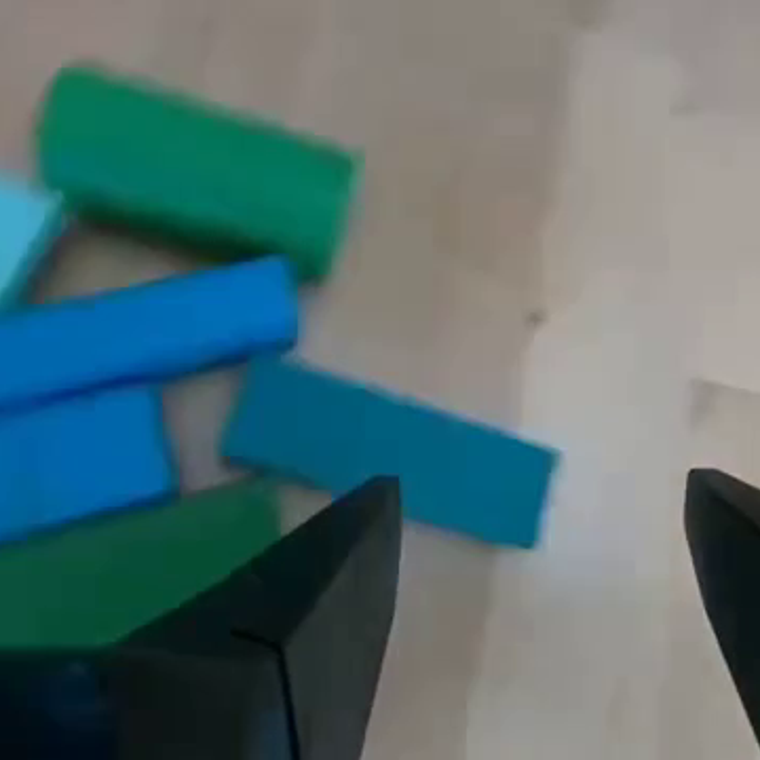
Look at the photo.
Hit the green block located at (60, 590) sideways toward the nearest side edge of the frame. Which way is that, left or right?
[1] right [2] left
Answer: 2
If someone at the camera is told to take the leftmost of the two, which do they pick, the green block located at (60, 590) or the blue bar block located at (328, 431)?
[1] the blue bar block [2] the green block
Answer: 2
